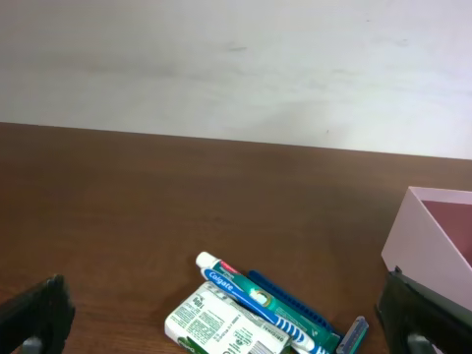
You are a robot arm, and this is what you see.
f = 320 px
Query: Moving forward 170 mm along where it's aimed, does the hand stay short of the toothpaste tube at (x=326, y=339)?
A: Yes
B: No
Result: B
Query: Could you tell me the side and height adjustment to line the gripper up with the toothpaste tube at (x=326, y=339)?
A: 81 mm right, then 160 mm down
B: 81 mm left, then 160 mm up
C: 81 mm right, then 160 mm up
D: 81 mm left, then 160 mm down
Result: A
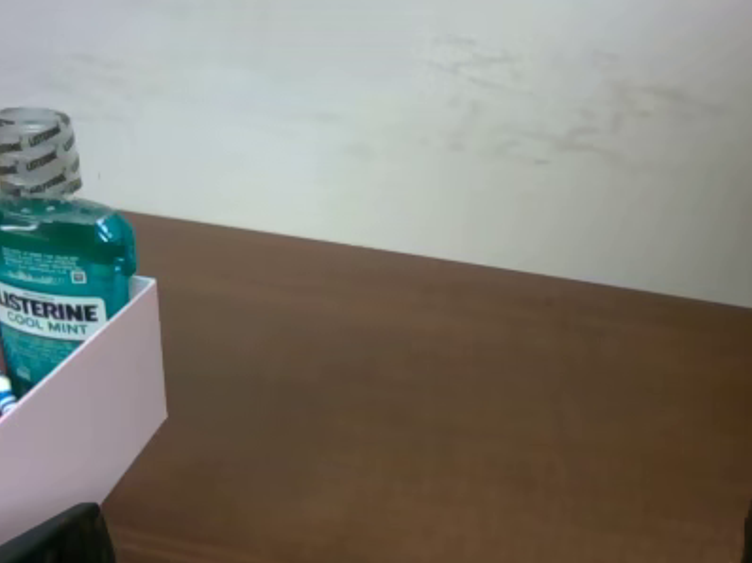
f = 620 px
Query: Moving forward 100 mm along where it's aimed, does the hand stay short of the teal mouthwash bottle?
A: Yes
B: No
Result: A
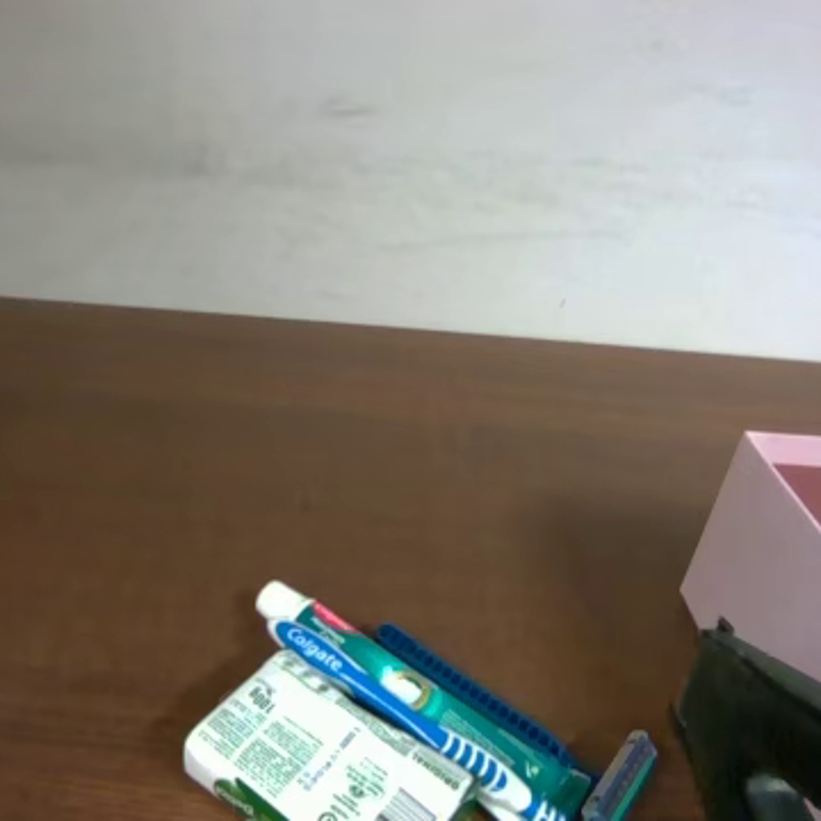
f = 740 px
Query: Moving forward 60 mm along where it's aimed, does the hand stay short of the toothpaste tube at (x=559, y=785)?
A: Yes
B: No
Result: A
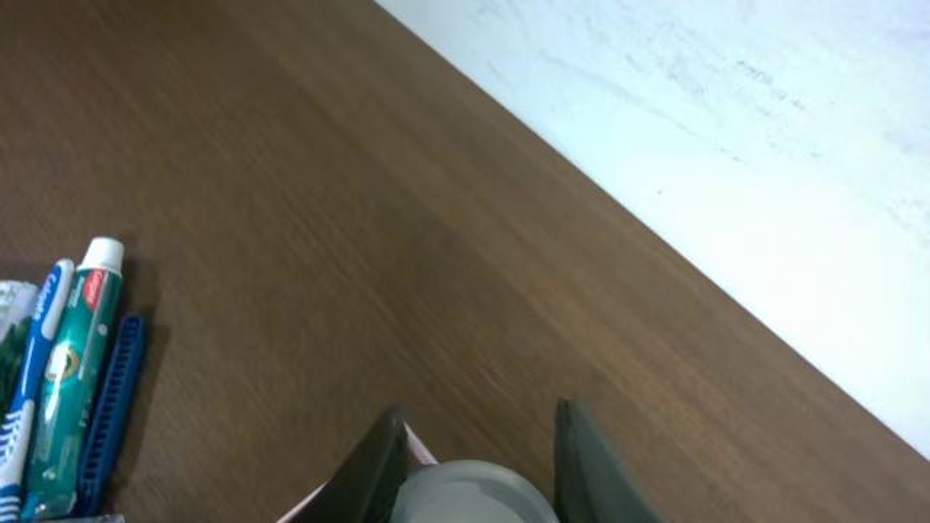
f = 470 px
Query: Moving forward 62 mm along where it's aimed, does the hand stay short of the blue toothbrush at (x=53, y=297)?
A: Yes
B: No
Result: A
